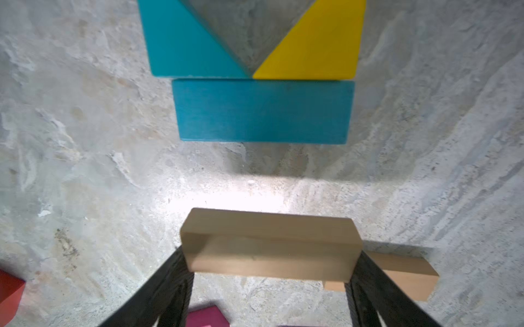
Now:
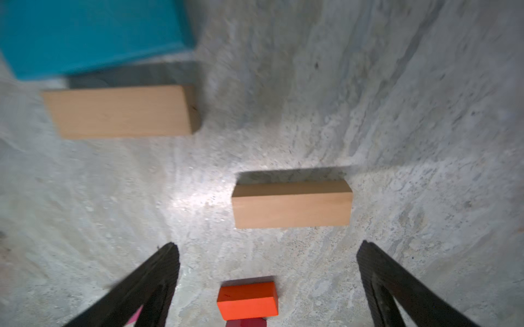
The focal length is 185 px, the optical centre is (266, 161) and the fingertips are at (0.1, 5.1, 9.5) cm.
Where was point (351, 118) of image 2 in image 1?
[447, 212]
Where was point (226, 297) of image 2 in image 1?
out of view
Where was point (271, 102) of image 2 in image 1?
[384, 188]
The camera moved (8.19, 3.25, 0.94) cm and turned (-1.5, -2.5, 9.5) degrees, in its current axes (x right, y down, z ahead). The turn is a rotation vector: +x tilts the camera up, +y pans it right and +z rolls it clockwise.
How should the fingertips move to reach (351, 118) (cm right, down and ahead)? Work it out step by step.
In image 1: (447, 212)
Lens distortion: small
Without the rotation = (447, 212) rotated by (1.5, 2.5, -9.5) degrees = (468, 177)
Shift in x = 468 − 351 = 117 px
Pixels from centre = 468 − 266 = 202 px
Depth = (focal length × move right − pixels from centre × move ahead) ÷ shift = (185 × 8.19 − 202 × 0.94) ÷ 117 = (1515.15 − 189.88) ÷ 117 = 1325.27 ÷ 117 = 11.3 cm
Right of the camera ≈ 5.2 cm
Down from the camera ≈ -2.5 cm
From the fingertips = (right, down, depth) − fingertips = (5.2, -2.5, 11.3) − (0.1, 5.1, 9.5) = (5.1, -7.6, 1.8) cm
Is that point where the fingertips would close? no
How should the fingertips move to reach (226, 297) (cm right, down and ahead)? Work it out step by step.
In image 1: out of view, so can't triangulate
Estimated depth ≈ 15.6 cm
Right of the camera ≈ -3.4 cm
Down from the camera ≈ 10.7 cm
From the fingertips = (right, down, depth) − fingertips = (-3.4, 10.7, 15.6) − (0.1, 5.1, 9.5) = (-3.5, 5.6, 6.1) cm
Is that point where the fingertips would close? no
